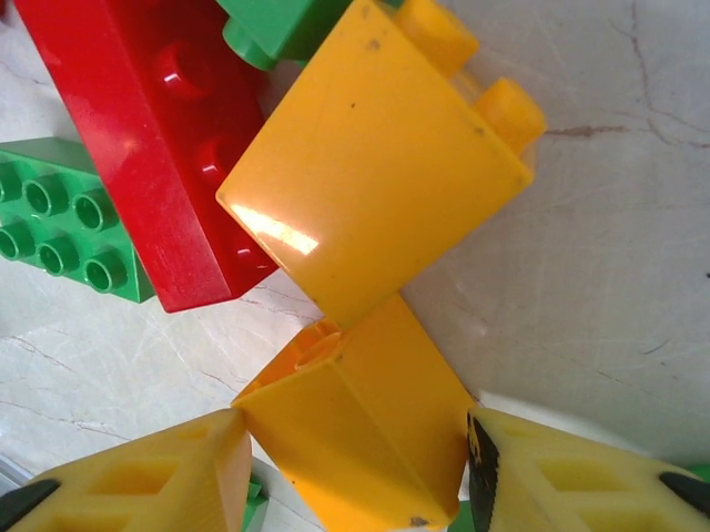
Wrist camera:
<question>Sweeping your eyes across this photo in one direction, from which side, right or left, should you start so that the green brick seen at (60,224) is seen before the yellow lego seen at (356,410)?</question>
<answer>Left</answer>
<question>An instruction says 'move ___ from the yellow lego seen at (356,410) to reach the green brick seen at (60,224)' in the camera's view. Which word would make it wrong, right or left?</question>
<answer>Right</answer>
